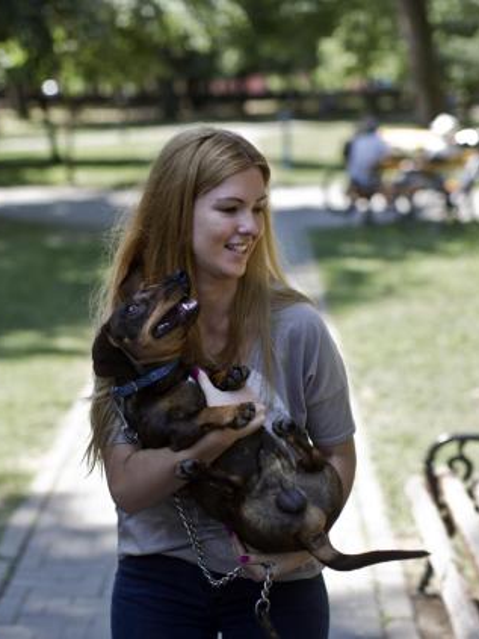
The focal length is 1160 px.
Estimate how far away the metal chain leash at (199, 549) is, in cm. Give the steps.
Edges: (173, 501), (245, 564)
Real size ≈ 22.1 cm
Size in the image = √((245 − 173)² + (564 − 501)²) = 96 px
Depth = focal length × real size / size in the image = 1160 × 22.1 / 96 = 267.0 cm
